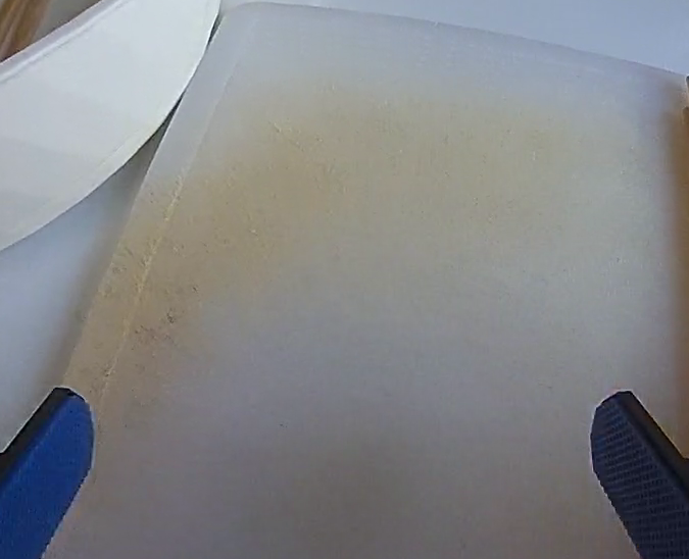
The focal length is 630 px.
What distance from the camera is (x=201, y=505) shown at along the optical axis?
0.143m

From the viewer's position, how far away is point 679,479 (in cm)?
8.0

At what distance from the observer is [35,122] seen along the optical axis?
0.470ft

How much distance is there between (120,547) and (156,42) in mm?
138

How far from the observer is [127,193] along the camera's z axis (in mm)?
198

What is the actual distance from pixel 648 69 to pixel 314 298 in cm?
18.0

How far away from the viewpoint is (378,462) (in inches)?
5.95

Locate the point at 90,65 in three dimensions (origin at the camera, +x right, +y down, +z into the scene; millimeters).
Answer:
(-66, -54, 145)

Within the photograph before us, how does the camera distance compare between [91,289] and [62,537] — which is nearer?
[62,537]

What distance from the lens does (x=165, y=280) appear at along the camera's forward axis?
6.87 inches

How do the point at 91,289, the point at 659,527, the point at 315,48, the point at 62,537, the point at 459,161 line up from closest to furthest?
the point at 659,527 < the point at 62,537 < the point at 91,289 < the point at 459,161 < the point at 315,48

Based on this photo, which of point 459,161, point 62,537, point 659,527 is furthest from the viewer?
point 459,161

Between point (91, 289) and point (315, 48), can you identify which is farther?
point (315, 48)

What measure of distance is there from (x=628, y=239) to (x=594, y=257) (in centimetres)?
1.6

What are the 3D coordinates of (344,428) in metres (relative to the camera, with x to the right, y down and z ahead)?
(0.000, 0.038, 0.155)

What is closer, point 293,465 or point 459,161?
point 293,465

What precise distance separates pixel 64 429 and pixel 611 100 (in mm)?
221

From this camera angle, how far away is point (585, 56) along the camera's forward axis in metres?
0.238

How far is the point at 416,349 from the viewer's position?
6.58 inches

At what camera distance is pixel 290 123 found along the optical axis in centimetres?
20.8

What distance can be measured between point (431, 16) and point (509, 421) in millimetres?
182

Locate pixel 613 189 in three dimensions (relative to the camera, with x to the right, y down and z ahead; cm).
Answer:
(9.3, -3.0, 20.0)

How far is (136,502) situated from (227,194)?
9.7cm
